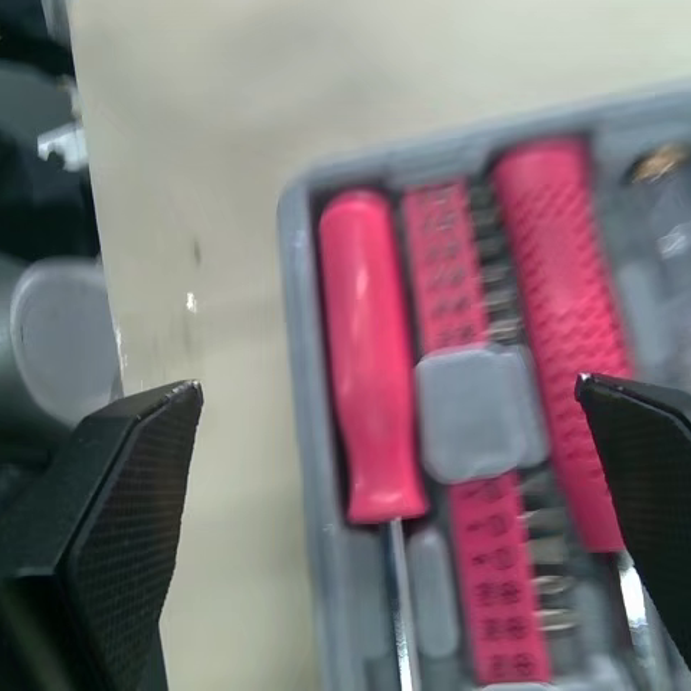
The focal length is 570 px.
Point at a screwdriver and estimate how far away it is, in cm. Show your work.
Pixel: (359, 258)
Edges: (344, 444), (413, 437)
Apparent size = √((413 - 344)² + (444 - 437)²) = 69 px
Physical size ≈ 1.7 cm
Depth = focal length · physical size / apparent size = 570 · 1.7 / 69 = 14.0 cm
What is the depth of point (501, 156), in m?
0.147
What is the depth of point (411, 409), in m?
0.139
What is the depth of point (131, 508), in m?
0.068
